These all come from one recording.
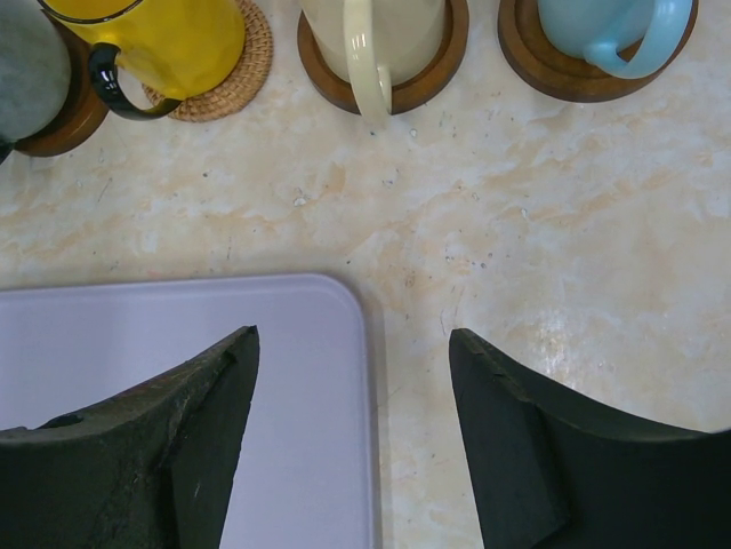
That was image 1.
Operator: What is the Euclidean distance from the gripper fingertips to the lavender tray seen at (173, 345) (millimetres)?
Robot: 187
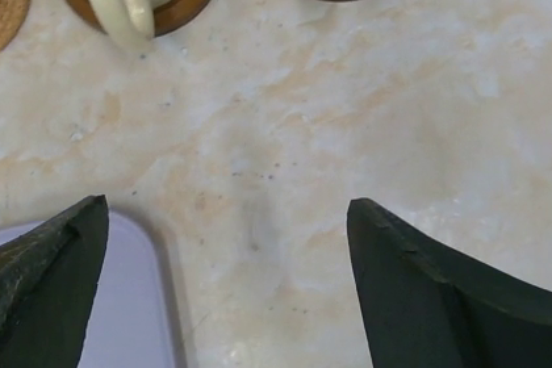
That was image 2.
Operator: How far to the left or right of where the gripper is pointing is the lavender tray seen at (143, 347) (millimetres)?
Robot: left: 50
